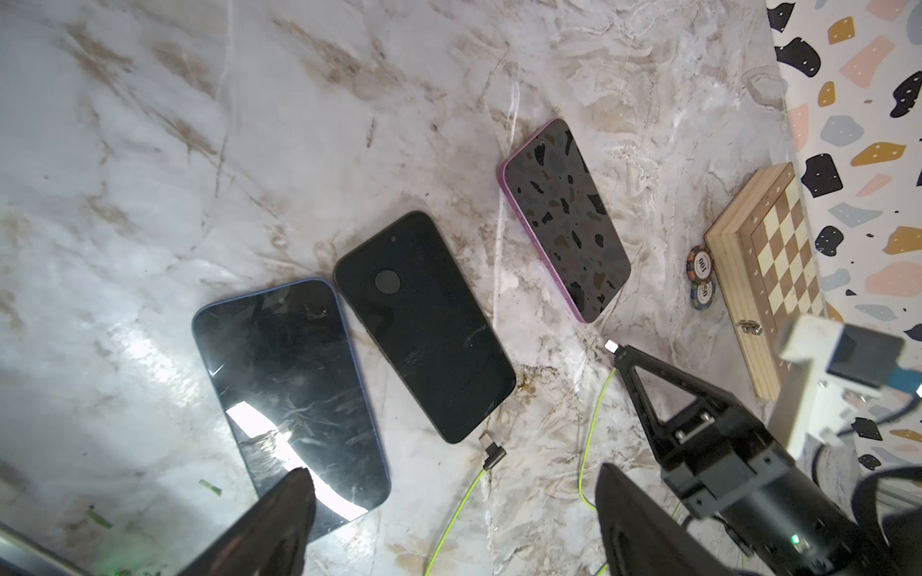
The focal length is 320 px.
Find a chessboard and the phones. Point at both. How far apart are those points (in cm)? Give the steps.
Chessboard: pixel (769, 270), depth: about 34.4 cm
Phones: pixel (423, 325), depth: about 21.3 cm
Gap in the image plane: about 35.9 cm
Depth gap = 34.4 - 21.3 = 13.1 cm
Distance = sqrt(gap in the image plane^2 + depth gap^2) = sqrt(35.9^2 + 13.1^2) = 38.2 cm
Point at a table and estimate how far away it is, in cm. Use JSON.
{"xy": [150, 150], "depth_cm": 15.5}
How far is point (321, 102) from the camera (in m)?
0.18
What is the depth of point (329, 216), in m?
0.19
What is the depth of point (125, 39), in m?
0.15
